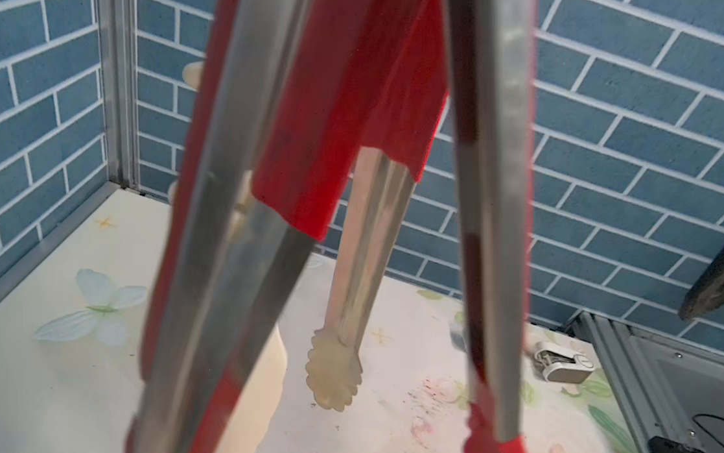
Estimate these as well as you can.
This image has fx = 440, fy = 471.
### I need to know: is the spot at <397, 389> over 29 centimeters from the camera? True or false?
True

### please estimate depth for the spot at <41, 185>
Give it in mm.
It's roughly 464 millimeters from the lens.

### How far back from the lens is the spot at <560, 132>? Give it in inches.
The camera is 23.8 inches from the spot at <560, 132>.

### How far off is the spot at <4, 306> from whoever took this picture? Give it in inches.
14.8 inches.

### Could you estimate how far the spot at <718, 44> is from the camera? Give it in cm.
Its depth is about 55.5 centimeters.

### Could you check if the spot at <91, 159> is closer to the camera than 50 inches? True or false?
True

